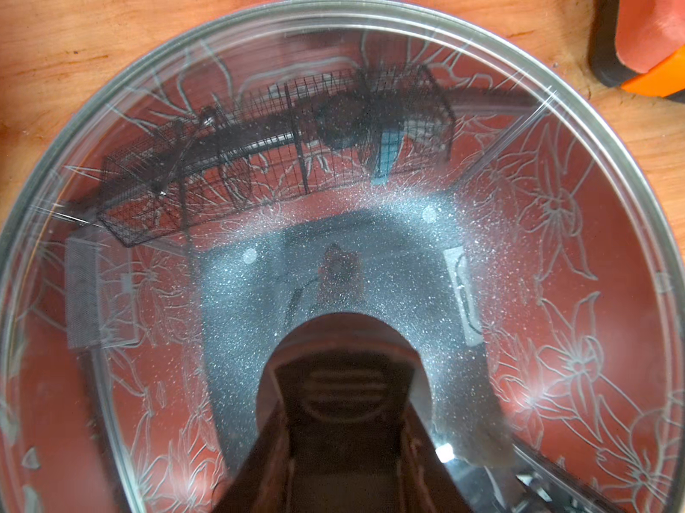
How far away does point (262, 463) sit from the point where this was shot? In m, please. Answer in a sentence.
The camera depth at point (262, 463) is 0.072 metres.

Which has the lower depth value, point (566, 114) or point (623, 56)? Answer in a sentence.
Between point (566, 114) and point (623, 56), the one more in the foreground is point (566, 114).

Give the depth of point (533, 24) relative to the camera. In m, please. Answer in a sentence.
Looking through the camera, point (533, 24) is about 0.227 metres away.

